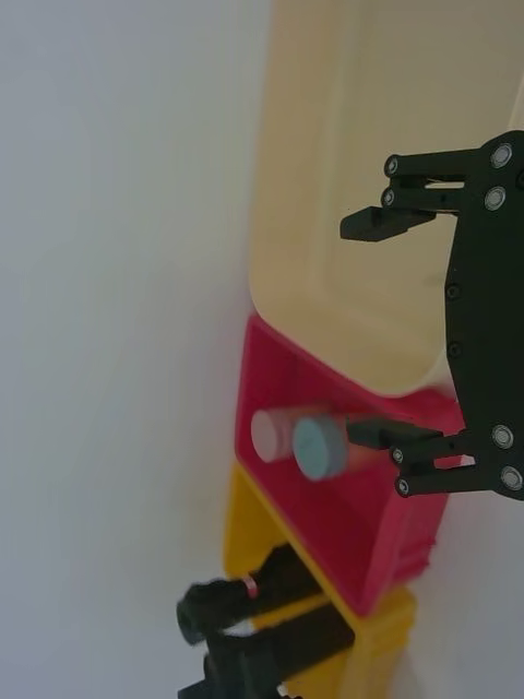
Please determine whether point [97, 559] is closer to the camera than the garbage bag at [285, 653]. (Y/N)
N

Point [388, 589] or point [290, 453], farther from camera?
point [290, 453]

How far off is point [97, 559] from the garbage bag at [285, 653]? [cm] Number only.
24.9

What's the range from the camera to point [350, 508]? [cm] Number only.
43.3

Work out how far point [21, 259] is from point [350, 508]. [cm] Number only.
38.2

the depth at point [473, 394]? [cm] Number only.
10.7

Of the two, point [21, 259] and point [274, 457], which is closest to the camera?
point [21, 259]

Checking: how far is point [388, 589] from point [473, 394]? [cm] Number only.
28.5

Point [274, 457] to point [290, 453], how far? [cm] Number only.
1.7

